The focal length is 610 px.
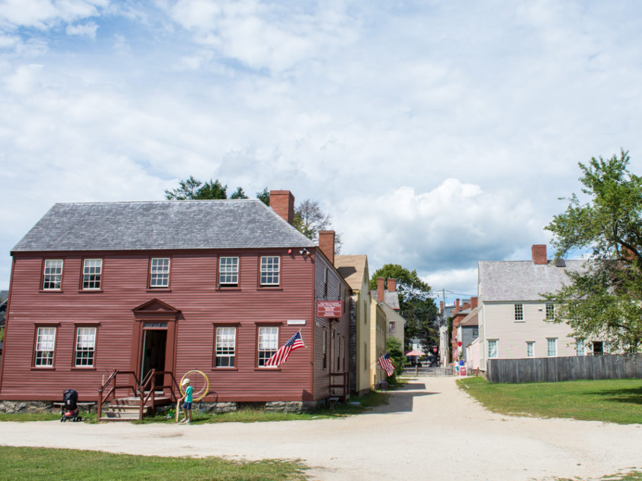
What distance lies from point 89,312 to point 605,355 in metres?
30.1

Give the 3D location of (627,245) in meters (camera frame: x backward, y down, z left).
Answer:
(-25.87, 0.20, -13.12)

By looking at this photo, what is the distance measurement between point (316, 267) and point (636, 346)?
1287 cm

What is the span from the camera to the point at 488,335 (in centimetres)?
4717

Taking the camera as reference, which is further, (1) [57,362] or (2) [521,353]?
(2) [521,353]

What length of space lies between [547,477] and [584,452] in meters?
3.53

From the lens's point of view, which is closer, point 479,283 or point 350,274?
point 350,274

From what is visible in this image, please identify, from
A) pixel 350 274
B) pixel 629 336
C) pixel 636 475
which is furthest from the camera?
pixel 350 274

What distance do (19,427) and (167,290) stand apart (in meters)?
7.32

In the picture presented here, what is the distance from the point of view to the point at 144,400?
835 inches

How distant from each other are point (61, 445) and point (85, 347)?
10.4 metres

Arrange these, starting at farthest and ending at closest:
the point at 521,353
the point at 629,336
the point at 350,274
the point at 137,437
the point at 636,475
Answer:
the point at 521,353 → the point at 350,274 → the point at 629,336 → the point at 137,437 → the point at 636,475

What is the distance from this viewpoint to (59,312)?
2484 centimetres

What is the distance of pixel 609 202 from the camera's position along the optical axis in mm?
24721

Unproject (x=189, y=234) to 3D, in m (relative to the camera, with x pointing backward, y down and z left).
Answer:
(-25.22, -0.24, 5.48)

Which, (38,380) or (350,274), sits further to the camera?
(350,274)

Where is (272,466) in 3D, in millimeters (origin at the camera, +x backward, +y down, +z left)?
(-11472, 4288, 922)

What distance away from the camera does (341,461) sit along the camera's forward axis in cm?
1243

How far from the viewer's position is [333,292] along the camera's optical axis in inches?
1119

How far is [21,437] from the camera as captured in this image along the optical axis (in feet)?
53.7

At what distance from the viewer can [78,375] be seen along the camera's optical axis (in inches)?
949

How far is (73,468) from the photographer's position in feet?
35.3

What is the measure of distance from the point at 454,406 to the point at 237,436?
13.1 meters
